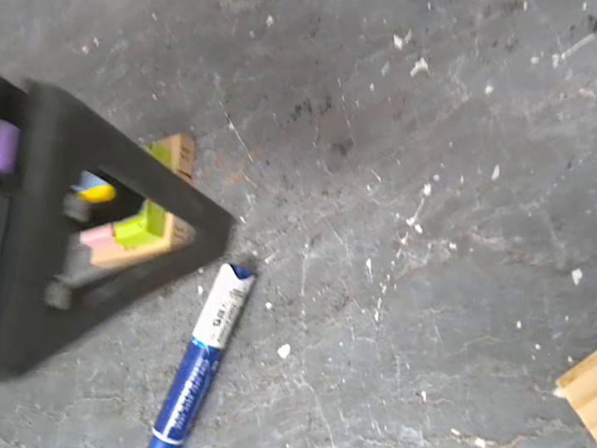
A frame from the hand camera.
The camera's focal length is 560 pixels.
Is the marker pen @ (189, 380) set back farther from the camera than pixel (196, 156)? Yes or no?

no

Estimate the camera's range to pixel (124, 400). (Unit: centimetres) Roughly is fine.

About 37 cm from the camera.

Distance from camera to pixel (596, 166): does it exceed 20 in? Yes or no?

no

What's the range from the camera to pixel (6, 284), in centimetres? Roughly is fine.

Estimated at 14 cm.

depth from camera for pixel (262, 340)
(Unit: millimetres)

Looks like 321 mm.

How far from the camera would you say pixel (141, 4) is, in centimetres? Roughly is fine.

It's about 50 cm away.

